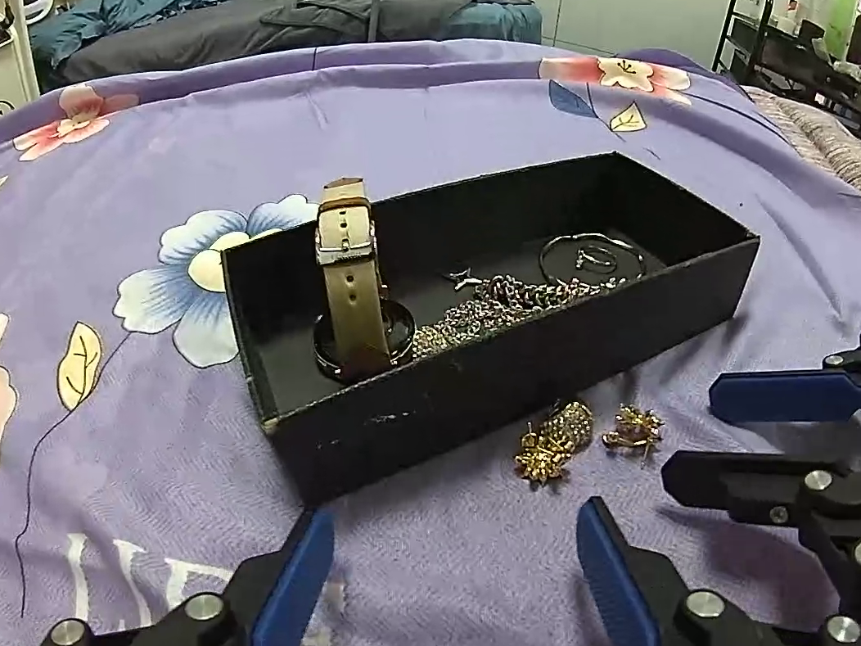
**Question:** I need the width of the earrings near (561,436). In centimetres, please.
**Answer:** 1.8 cm, roughly.

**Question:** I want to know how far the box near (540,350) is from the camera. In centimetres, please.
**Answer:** 14.8 cm.

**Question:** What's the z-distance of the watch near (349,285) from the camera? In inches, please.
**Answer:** Somewhere near 6.0 in.

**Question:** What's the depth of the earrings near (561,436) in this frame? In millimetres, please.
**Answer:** The depth is 158 mm.

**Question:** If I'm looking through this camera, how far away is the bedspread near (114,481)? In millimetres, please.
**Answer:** About 137 mm.

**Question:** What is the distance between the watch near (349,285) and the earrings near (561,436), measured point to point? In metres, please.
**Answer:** About 0.082 m, straight-line.

